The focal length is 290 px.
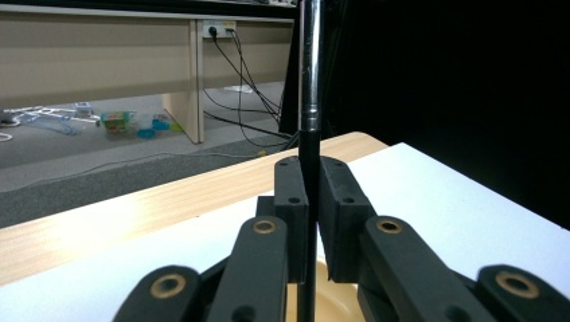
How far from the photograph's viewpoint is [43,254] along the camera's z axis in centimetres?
28.3

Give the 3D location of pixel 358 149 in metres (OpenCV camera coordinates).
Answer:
(0.134, -0.021, 0.535)

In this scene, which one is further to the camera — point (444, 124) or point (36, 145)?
point (36, 145)

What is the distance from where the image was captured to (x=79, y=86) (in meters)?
1.228

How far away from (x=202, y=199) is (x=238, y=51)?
50.86 inches

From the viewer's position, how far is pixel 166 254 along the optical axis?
275mm

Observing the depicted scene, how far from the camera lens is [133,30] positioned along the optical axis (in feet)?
4.004

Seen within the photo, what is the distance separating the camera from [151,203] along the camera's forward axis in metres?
0.358

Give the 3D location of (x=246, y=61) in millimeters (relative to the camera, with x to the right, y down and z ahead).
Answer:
(-207, -542, 1573)

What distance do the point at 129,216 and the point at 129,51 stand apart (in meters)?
1.177

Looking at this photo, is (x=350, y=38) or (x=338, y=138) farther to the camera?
(x=350, y=38)

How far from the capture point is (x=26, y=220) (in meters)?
1.116

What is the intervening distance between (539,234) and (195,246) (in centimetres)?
42.0

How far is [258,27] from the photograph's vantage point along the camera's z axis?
1.502 meters

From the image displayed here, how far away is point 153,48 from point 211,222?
4.096ft

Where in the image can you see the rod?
(307, 134)

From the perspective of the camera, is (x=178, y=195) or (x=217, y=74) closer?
(x=178, y=195)

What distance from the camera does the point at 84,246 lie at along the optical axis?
29.6cm
